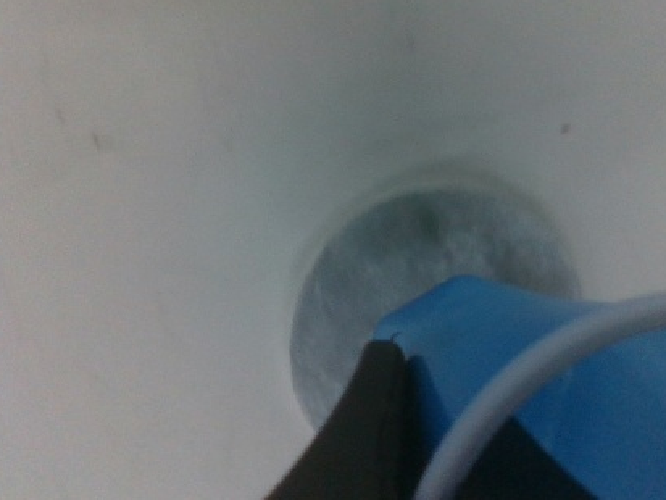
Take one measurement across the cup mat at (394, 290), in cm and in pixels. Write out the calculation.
True size: about 7.7 cm
Edges: (288, 346), (537, 216)
Size in the image = sqrt((537 - 288)^2 + (346 - 216)^2) = 281 px
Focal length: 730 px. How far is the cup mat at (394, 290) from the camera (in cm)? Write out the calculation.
Distance from the camera = focal length * true size / size in the image = 730 * 7.7 / 281 = 20.0 cm
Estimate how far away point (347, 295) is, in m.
0.196
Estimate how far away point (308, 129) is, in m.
0.196
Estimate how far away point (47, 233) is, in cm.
18.5
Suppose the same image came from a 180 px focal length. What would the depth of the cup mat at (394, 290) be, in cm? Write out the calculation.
Distance from the camera = focal length * true size / size in the image = 180 * 7.7 / 281 = 4.9 cm
